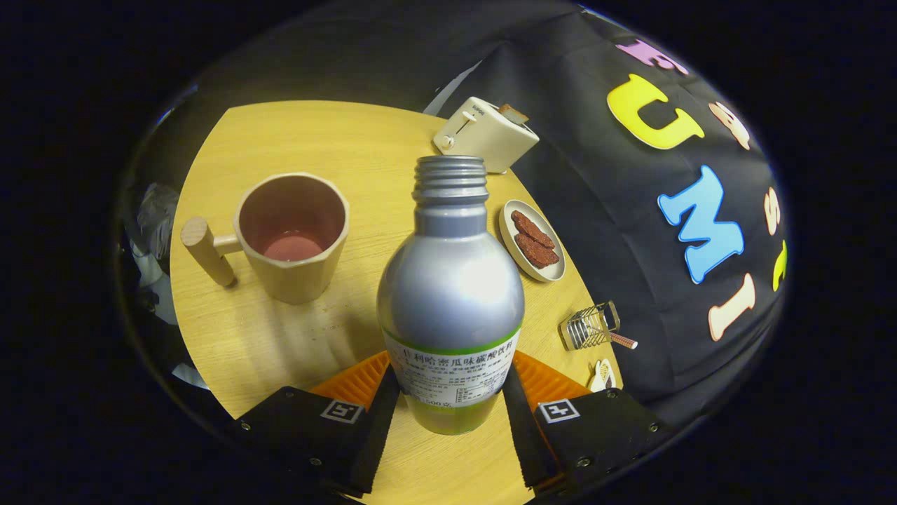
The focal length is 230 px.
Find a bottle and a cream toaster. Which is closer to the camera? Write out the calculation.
Bottle: pixel (450, 295), depth ≈ 7.4 cm
Cream toaster: pixel (484, 134), depth ≈ 39.9 cm
Comparison: 7.4 < 39.9
Closer to the camera: bottle
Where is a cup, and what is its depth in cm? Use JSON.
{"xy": [292, 236], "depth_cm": 21.8}
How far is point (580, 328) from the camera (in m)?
0.377
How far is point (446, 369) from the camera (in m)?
0.081
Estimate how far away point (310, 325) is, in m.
0.206
